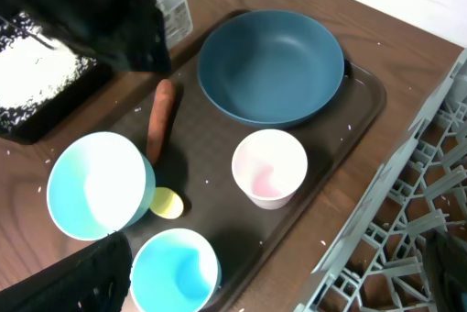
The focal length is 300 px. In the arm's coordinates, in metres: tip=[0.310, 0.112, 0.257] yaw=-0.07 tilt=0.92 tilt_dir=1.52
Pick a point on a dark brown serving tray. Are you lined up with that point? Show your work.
Dark brown serving tray: at (244, 229)
Going straight down, the gripper lands at: (277, 291)
Error right in the picture ≈ -0.040 m
Error up in the picture ≈ 0.066 m
Picture right, in the arm's axes = (cos(yaw), sin(yaw)) = (cos(-0.07), sin(-0.07)) = (0.998, -0.070)
Picture up, in the arm's axes = (-sin(yaw), cos(yaw)) = (0.070, 0.998)
Move = error right × picture right + error up × picture up = -0.040 × (0.998, -0.070) + 0.066 × (0.070, 0.998) = (-0.035, 0.069) m
Goal = tip + move = (0.310, 0.112) + (-0.035, 0.069) = (0.275, 0.181) m
Distance to move = √((-0.035)² + 0.069²) = 0.077 m
Lined up (within 0.02 m)? 0.077 ≥ 0.02, so no
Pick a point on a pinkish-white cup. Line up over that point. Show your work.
Pinkish-white cup: at (270, 161)
Going straight down, the gripper lands at: (277, 291)
Error right in the picture ≈ -0.008 m
Error up in the picture ≈ 0.142 m
Picture right, in the arm's axes = (cos(yaw), sin(yaw)) = (cos(-0.07), sin(-0.07)) = (0.998, -0.070)
Picture up, in the arm's axes = (-sin(yaw), cos(yaw)) = (0.070, 0.998)
Move = error right × picture right + error up × picture up = -0.008 × (0.998, -0.070) + 0.142 × (0.070, 0.998) = (0.002, 0.142) m
Goal = tip + move = (0.310, 0.112) + (0.002, 0.142) = (0.312, 0.254) m
Distance to move = √(0.002² + 0.142²) = 0.142 m
Lined up already (within 0.02 m)? 0.142 ≥ 0.02, so no
